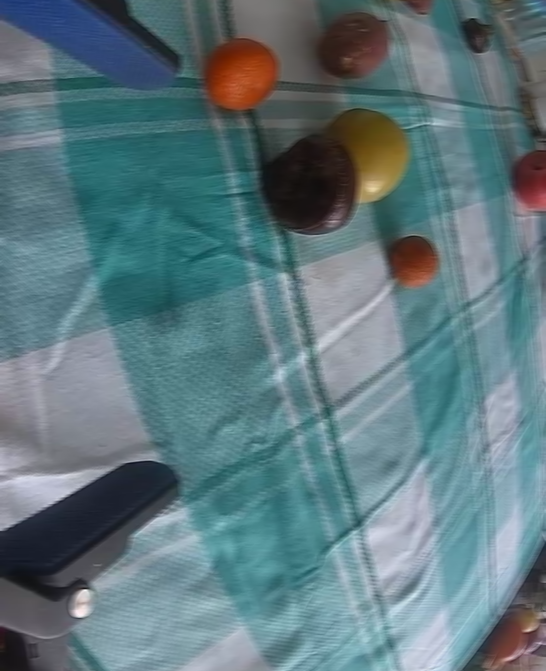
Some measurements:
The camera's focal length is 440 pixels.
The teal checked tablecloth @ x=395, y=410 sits 27.3 cm from the camera.
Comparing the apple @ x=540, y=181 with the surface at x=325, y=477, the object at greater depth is the apple @ x=540, y=181.
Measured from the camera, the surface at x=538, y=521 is 50.5 cm away.
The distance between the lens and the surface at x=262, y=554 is 20.7 cm.
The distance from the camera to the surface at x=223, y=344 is 19.1 cm.
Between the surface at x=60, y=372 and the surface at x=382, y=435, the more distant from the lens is the surface at x=382, y=435.
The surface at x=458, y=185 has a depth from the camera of 32.6 cm.
